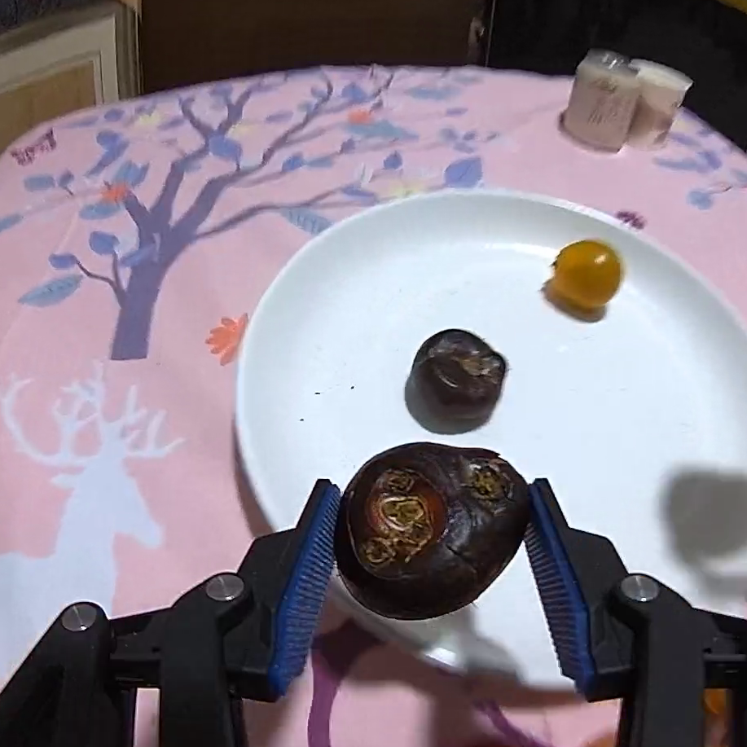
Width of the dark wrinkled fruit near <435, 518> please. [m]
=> 0.041 m
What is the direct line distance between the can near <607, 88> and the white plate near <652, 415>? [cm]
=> 33.0 cm
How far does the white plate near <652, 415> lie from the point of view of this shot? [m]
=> 0.229 m
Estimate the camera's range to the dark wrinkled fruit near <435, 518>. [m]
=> 0.103 m
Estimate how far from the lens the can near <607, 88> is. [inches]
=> 15.4 in
